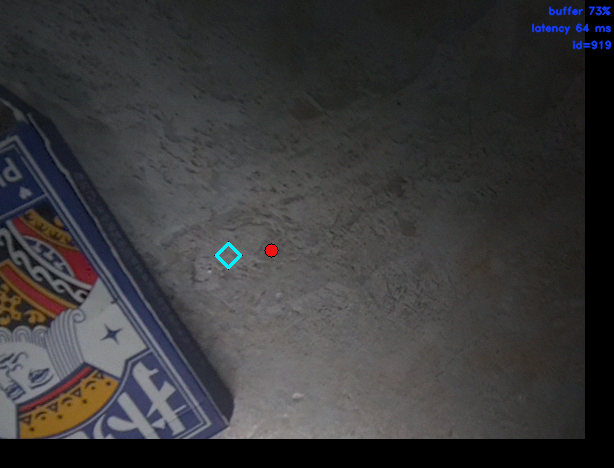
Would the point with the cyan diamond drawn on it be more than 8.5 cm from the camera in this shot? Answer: Yes
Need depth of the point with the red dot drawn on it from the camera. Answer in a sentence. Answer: Judging by eye, the point with the red dot drawn on it is 18.3 cm from the camera.
